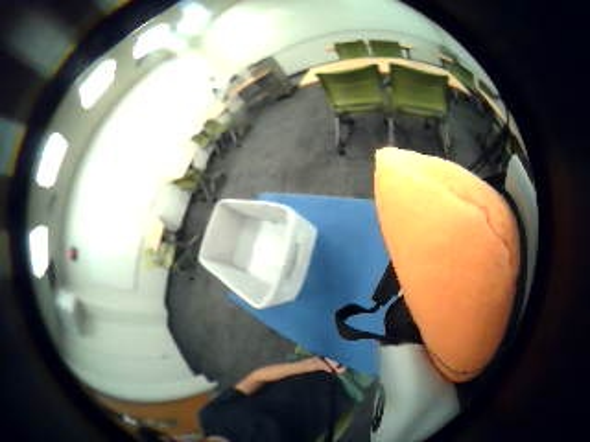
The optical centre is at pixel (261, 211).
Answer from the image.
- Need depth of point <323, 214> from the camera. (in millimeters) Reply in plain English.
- From where the picture was taken, point <323, 214> is about 407 millimeters away.
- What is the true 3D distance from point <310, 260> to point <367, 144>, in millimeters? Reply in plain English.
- Measured point to point, point <310, 260> and point <367, 144> are 1415 millimeters apart.
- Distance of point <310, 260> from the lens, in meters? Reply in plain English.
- In this image, the depth of point <310, 260> is roughly 0.380 meters.
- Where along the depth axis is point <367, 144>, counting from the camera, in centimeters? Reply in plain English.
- Relative to the camera, point <367, 144> sits at a depth of 111.9 centimeters.
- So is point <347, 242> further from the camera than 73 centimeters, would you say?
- Nope.
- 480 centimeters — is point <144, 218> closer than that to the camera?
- Yep.
